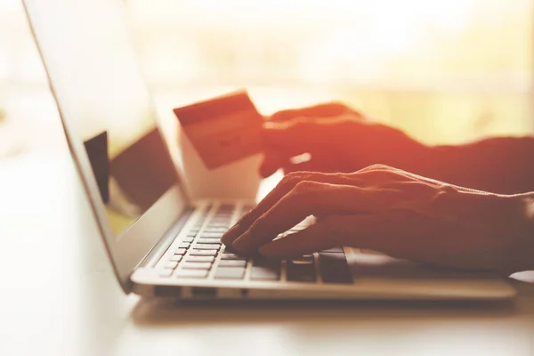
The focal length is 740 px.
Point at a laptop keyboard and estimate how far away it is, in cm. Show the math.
Pixel: (244, 268)
Edges: (174, 248), (351, 273)
Size in pixels = √((351 − 174)² + (273 − 248)²) = 179 px
True size ≈ 9.8 cm
Distance = focal length × true size ÷ size in pixels = 740 × 9.8 ÷ 179 = 40.5 cm
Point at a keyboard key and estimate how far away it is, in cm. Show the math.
Pixel: (335, 268)
Edges: (319, 254), (351, 282)
Size in pixels = √((351 − 319)² + (282 − 254)²) = 43 px
True size ≈ 2.4 cm
Distance = focal length × true size ÷ size in pixels = 740 × 2.4 ÷ 43 = 41.3 cm
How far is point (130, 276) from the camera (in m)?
0.396
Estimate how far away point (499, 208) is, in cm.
41.7
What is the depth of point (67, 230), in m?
0.497
